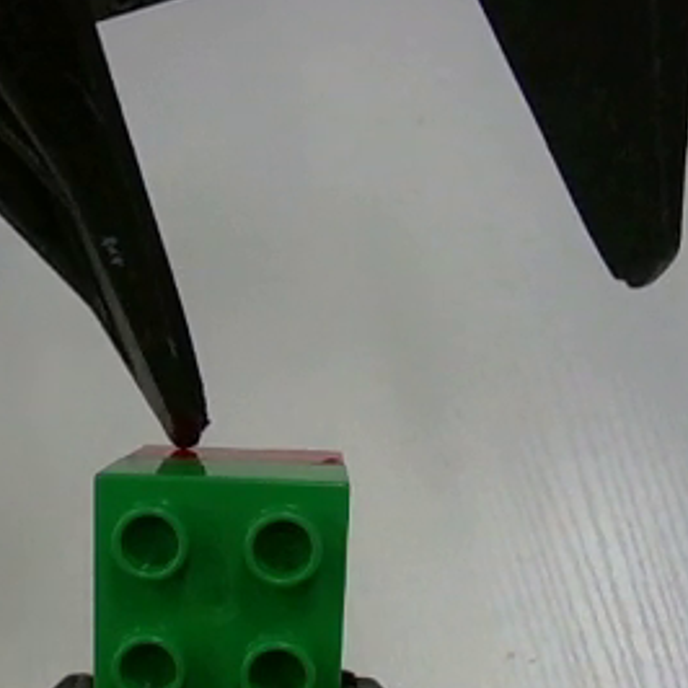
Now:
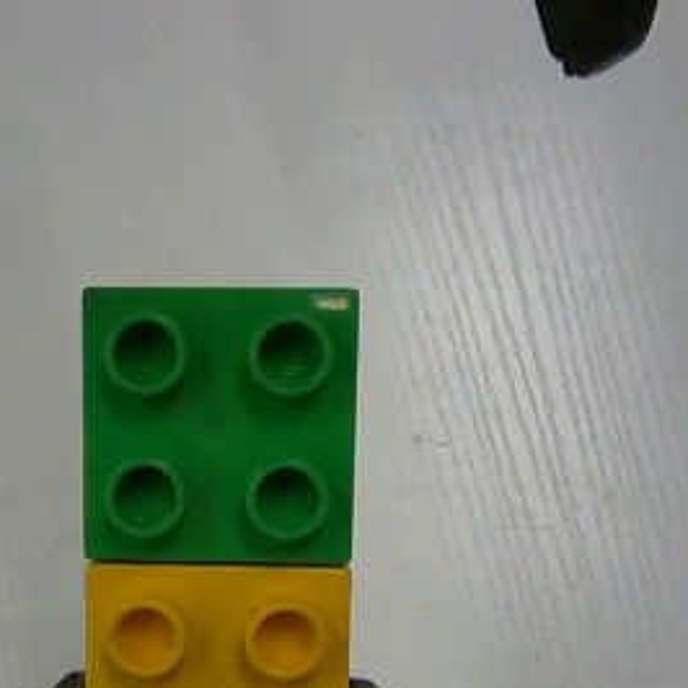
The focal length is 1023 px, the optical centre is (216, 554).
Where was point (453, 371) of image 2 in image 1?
[541, 600]
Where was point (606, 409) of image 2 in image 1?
[679, 634]
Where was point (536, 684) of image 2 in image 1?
out of view
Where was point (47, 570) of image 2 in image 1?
out of view
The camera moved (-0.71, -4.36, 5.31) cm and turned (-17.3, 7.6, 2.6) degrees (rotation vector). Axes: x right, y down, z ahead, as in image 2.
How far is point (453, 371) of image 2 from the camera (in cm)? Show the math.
Same point in image 1: (541, 600)
Lens distortion: small
Without the rotation = (541, 600) rotated by (17.3, -7.6, -2.6) degrees = (399, 276)
Shift in y = 276 - 371 = -95 px
Pixels from centre = 276 - 554 = -278 px
Depth = (focal length * move down - pixels from centre * move ahead) / shift = (1023 * (-4.36) - (-278) * 5.31) / (-95) = (-4460.28 - (-1476.18)) / (-95) = -2984.1 / (-95) = 31.4 cm
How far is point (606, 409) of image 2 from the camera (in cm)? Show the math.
Same point in image 1: (679, 634)
Lens distortion: small
Without the rotation = (679, 634) rotated by (17.3, -7.6, -2.6) degrees = (528, 307)
Shift in y = 307 - 409 = -102 px
Pixels from centre = 307 - 554 = -247 px
Depth = (focal length * move down - pixels from centre * move ahead) / shift = (1023 * (-4.36) - (-247) * 5.31) / (-102) = (-4460.28 - (-1311.57)) / (-102) = -3148.71 / (-102) = 30.9 cm
